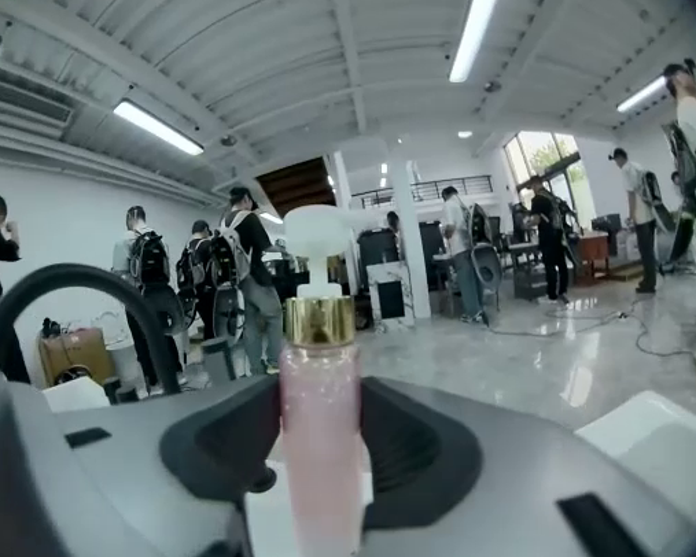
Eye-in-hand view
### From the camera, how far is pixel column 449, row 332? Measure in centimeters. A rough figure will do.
Pixel column 449, row 332 is at a depth of 214 centimeters.

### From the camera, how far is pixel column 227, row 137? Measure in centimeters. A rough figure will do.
Pixel column 227, row 137 is at a depth of 187 centimeters.

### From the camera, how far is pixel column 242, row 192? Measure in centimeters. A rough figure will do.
Pixel column 242, row 192 is at a depth of 156 centimeters.

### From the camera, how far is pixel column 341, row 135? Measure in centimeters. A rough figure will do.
Pixel column 341, row 135 is at a depth of 267 centimeters.

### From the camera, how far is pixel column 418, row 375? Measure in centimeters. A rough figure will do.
Pixel column 418, row 375 is at a depth of 146 centimeters.

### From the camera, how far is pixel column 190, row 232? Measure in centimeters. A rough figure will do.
Pixel column 190, row 232 is at a depth of 305 centimeters.

